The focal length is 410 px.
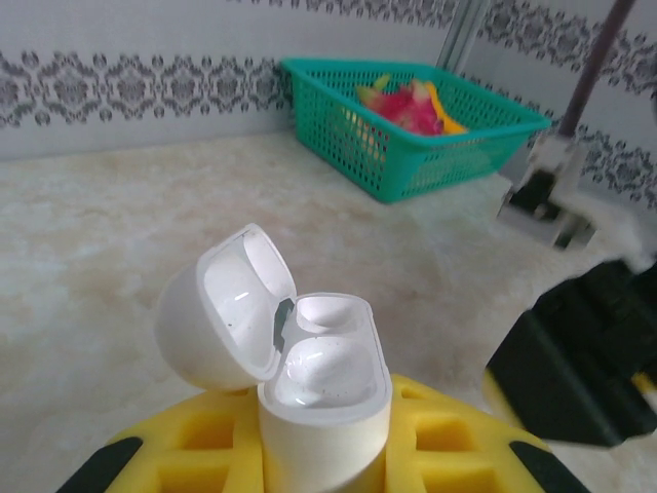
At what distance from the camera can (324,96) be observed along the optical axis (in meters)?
0.48

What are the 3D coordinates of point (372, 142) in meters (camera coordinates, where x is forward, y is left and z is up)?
(0.467, -0.058, 0.124)

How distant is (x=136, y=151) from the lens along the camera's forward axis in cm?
47.4

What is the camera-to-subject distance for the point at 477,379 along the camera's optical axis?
31.7cm

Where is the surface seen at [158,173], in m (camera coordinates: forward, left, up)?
(0.449, 0.182, 0.086)

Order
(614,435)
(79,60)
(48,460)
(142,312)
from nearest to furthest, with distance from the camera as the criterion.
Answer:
(614,435)
(48,460)
(142,312)
(79,60)

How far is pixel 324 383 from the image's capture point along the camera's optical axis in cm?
6.5

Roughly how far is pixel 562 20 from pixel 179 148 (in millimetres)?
611

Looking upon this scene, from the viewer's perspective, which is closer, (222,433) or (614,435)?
(222,433)

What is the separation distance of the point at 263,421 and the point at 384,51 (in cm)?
70.6

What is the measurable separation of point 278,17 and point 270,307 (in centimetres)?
52.9

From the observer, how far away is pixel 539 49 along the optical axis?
656mm

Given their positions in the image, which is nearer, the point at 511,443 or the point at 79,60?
the point at 511,443

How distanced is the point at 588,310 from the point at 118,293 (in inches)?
11.87

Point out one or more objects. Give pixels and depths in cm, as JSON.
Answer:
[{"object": "white charging case", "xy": [323, 359], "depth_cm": 6.9}]

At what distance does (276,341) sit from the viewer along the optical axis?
0.07 metres

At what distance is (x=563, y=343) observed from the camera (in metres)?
0.17

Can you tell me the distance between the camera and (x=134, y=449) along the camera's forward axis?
0.06 m
